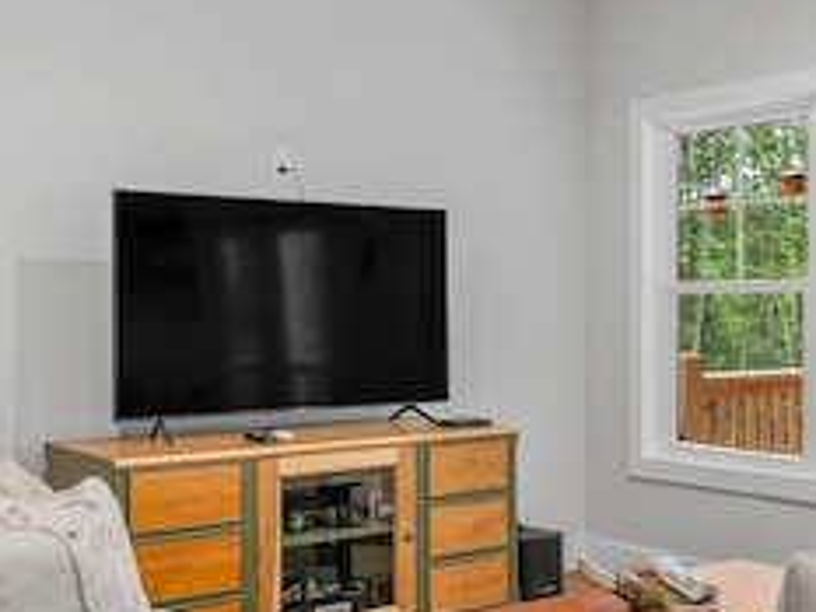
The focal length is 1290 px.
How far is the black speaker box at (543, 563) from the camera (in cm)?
478.1
